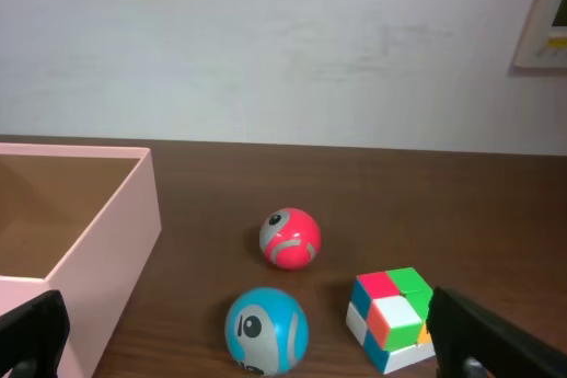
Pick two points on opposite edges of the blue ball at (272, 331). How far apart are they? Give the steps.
Physical size ≈ 5.7 cm
Edge pixels: (226, 331), (308, 331)
Size in pixels = 308 − 226 = 82 px
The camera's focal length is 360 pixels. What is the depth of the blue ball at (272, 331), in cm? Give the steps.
Depth = focal length × physical size ÷ size in pixels = 360 × 5.7 ÷ 82 = 25.0 cm
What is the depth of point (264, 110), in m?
0.614
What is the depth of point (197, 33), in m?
0.564
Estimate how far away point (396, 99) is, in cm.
57.9
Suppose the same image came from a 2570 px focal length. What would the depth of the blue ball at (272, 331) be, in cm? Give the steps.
Depth = focal length × physical size ÷ size in pixels = 2570 × 5.7 ÷ 82 = 178.6 cm
